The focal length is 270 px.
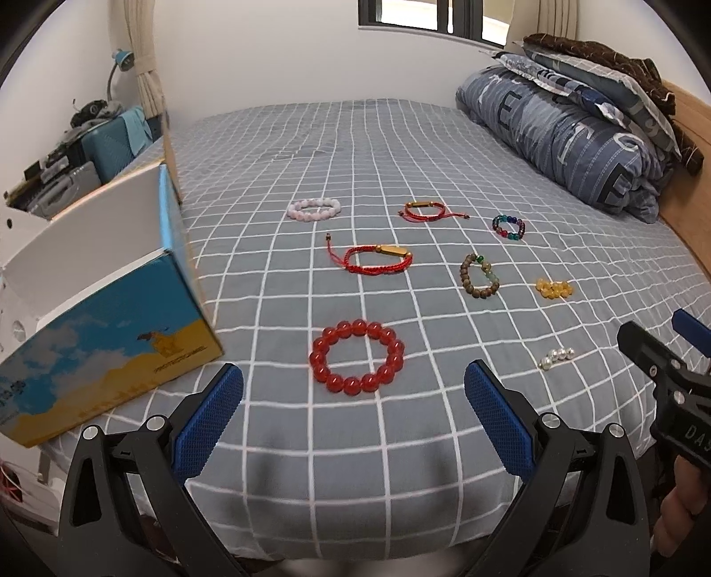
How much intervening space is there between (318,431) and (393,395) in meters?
0.060

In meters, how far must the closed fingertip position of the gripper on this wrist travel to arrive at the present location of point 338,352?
0.094

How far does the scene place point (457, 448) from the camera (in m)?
0.156

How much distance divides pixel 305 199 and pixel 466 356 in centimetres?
31.9

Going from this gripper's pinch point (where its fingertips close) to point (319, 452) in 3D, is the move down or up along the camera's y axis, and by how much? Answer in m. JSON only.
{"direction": "down", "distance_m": 0.074}

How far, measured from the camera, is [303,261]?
298 millimetres

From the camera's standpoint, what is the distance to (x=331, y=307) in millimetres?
254

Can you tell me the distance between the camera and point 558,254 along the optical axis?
0.322 meters

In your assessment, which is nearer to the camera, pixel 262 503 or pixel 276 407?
pixel 262 503

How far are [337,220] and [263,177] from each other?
0.872 ft

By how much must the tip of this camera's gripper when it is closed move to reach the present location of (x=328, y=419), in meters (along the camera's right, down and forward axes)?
(-0.017, 0.056, 0.048)

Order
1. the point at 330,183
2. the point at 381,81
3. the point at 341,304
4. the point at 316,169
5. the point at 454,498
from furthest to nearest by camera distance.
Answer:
the point at 381,81 → the point at 316,169 → the point at 330,183 → the point at 341,304 → the point at 454,498

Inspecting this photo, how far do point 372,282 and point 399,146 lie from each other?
592 millimetres

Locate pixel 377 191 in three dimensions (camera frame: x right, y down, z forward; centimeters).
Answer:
(4.0, -16.9, 44.2)

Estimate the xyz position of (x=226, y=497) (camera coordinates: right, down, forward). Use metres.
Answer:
(-0.088, 0.143, 0.134)

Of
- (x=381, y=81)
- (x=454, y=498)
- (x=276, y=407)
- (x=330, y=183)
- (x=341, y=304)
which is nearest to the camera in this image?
(x=454, y=498)

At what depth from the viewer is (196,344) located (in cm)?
19.1

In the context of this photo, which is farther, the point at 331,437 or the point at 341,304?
the point at 341,304

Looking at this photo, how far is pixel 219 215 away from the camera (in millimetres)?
385

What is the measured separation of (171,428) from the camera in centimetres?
6.2

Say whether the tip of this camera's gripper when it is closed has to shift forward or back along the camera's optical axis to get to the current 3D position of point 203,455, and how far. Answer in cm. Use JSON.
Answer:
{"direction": "back", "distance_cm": 6.3}

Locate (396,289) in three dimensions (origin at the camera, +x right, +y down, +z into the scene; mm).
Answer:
(42, -3, 270)

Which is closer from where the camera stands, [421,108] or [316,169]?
[316,169]

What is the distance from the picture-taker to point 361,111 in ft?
3.008

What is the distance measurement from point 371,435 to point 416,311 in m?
0.122

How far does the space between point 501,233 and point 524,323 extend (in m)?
0.168

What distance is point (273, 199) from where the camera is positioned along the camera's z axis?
1.394 feet
